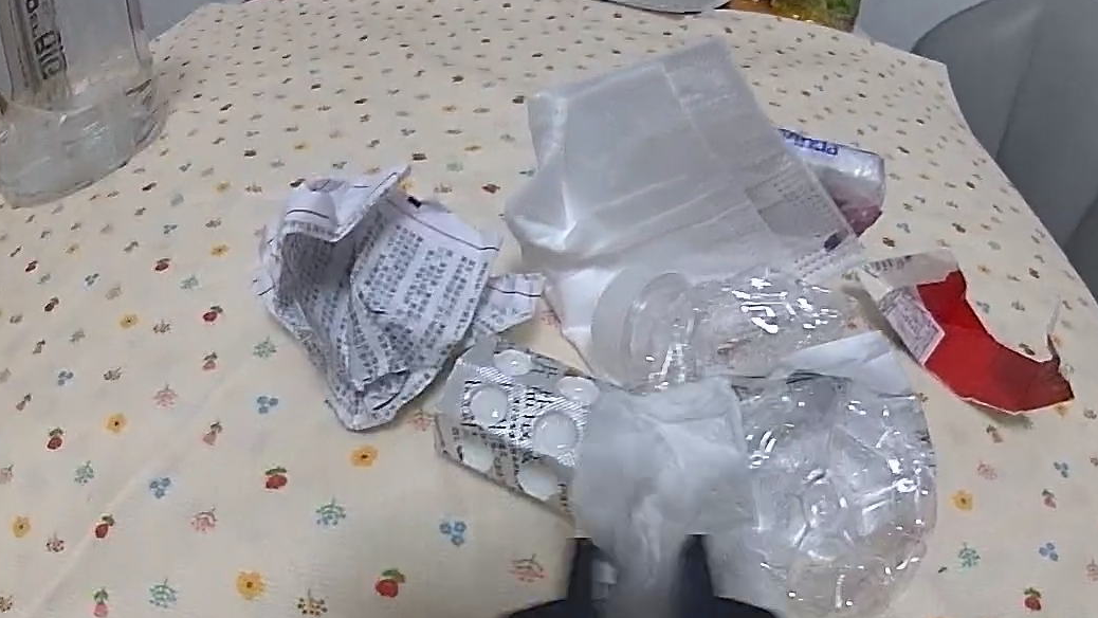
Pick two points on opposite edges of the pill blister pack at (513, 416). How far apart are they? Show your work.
Real size ≈ 3.4 cm
Edge pixels: (489, 481), (538, 355)
Size in the image = √((538 - 489)² + (481 - 355)²) = 135 px
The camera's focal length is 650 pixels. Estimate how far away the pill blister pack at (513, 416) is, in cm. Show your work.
Distance = focal length × real size / size in the image = 650 × 3.4 / 135 = 16.4 cm
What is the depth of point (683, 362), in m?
0.153
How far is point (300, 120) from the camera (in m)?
0.289
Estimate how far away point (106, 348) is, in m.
0.174
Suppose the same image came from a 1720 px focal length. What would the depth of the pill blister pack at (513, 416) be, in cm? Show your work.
Distance = focal length × real size / size in the image = 1720 × 3.4 / 135 = 43.3 cm
